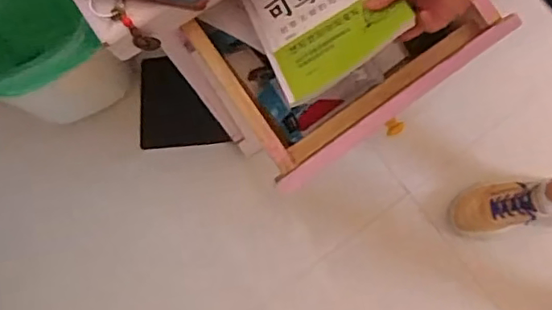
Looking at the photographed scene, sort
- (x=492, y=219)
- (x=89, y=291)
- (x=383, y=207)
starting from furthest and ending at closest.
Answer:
(x=89, y=291) → (x=383, y=207) → (x=492, y=219)

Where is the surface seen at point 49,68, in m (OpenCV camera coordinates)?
(-0.385, -0.151, 0.999)

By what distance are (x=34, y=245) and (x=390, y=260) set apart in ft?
2.726

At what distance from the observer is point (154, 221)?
1428 millimetres

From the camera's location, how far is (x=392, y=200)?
3.860ft

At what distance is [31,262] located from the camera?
1381 millimetres

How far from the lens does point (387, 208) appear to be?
1169mm

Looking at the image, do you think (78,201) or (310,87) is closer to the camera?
(310,87)

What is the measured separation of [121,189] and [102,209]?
0.209 ft

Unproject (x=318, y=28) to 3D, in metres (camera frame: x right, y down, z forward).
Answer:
(0.043, -0.126, 0.553)

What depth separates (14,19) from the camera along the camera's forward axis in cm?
106.2

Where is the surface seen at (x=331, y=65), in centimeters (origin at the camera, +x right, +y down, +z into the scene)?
(5.5, -8.6, 53.9)

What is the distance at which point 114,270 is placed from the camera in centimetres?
138.4

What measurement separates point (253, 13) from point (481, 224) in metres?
0.712

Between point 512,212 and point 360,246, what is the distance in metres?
0.310

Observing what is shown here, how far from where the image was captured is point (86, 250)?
1.405 metres

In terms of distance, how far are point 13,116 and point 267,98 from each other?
1.007 m

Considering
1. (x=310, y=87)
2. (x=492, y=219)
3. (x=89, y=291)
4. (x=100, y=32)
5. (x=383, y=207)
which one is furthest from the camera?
(x=89, y=291)

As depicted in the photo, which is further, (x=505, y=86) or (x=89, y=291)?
(x=89, y=291)

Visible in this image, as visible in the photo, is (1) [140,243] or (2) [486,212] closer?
(2) [486,212]

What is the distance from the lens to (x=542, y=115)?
1151 millimetres

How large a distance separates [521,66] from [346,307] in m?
0.611

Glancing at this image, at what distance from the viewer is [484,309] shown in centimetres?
111.5
